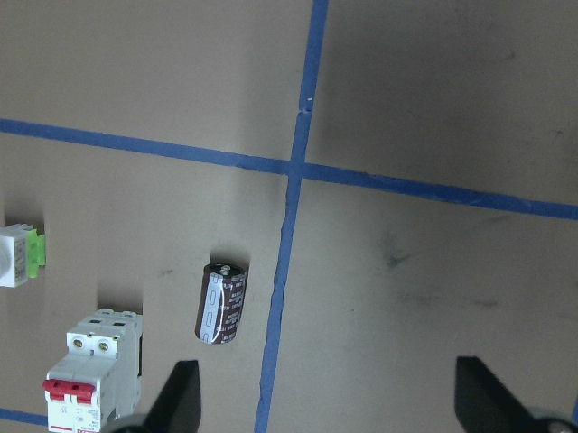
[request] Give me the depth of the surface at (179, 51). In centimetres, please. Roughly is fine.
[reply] 28 centimetres.
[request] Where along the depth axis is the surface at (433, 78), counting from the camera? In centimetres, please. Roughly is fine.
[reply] 28 centimetres.
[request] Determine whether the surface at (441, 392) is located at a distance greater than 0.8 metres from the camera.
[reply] No.
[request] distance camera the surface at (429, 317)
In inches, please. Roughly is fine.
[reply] 12 inches.
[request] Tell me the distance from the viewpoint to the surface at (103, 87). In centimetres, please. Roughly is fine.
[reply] 29 centimetres.
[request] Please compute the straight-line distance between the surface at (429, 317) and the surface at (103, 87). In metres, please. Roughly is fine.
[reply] 0.29 metres.
